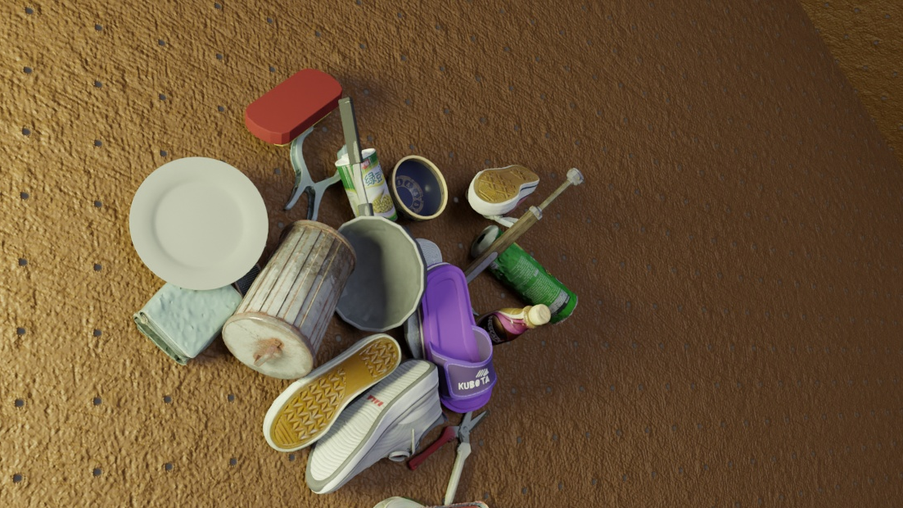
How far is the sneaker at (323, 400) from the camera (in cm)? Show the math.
Opposite edges: (269, 445), (388, 335)
True size parallel to the image plane ≈ 24.0 cm
Apparent size = √((388 - 269)² + (445 - 335)²) = 162 px
Focal length ≈ 750 px
Distance = focal length × true size / apparent size = 750 × 24.0 / 162 = 111.1 cm
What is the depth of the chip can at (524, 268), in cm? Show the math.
Opposite edges: (477, 236), (569, 316)
True size parallel to the image plane ≈ 22.5 cm
Apparent size = √((569 - 477)² + (316 - 236)²) = 122 px
Distance = focal length × true size / apparent size = 750 × 22.5 / 122 = 138.3 cm
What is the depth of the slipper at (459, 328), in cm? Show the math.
Opposite edges: (428, 268), (482, 407)
True size parallel to the image plane ≈ 23.5 cm
Apparent size = √((482 - 428)² + (407 - 268)²) = 149 px
Distance = focal length × true size / apparent size = 750 × 23.5 / 149 = 118.3 cm
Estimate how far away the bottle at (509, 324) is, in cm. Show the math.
Opposite edges: (485, 330), (550, 309)
True size parallel to the image plane ≈ 11.6 cm
Apparent size = √((550 - 485)² + (330 - 309)²) = 68 px
Distance = focal length × true size / apparent size = 750 × 11.6 / 68 = 127.9 cm
